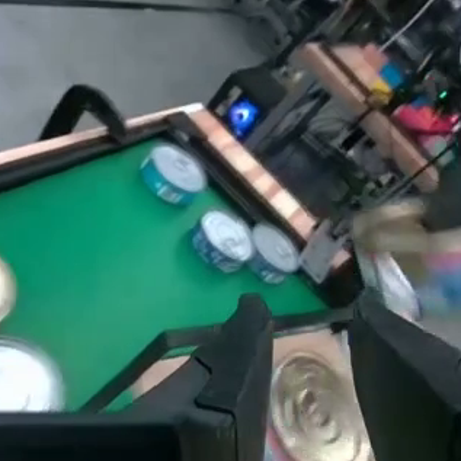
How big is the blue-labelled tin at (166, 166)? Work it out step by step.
Actual size ≈ 7.8 cm
Endpoints: (151, 152), (194, 194)
Size in pixels = √((194 − 151)² + (194 − 152)²) = 60 px
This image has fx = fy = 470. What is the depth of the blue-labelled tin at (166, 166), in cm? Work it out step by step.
Distance = focal length × actual size ÷ size in pixels = 470 × 7.8 ÷ 60 = 61.1 cm
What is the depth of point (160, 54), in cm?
298.1
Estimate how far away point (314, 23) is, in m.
4.413
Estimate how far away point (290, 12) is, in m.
4.623
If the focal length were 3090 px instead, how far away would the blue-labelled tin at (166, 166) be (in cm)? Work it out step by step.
Distance = focal length × actual size ÷ size in pixels = 3090 × 7.8 ÷ 60 = 401.7 cm
